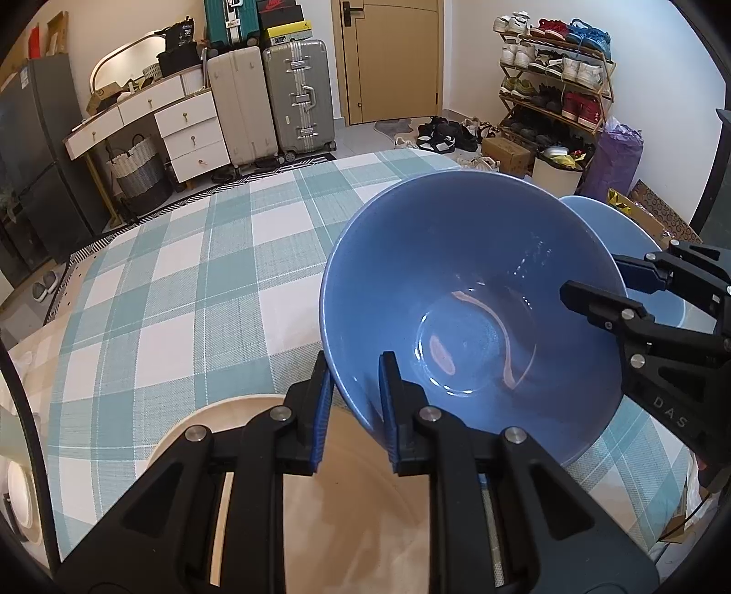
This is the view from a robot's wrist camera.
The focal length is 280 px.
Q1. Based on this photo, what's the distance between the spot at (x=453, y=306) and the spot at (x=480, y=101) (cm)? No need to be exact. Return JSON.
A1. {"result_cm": 285}

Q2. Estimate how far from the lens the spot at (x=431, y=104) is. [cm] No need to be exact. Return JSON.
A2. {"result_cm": 261}

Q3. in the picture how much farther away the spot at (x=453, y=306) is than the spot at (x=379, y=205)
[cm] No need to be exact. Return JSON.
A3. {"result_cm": 4}

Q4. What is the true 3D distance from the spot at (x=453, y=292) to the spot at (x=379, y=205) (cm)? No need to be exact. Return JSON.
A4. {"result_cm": 9}

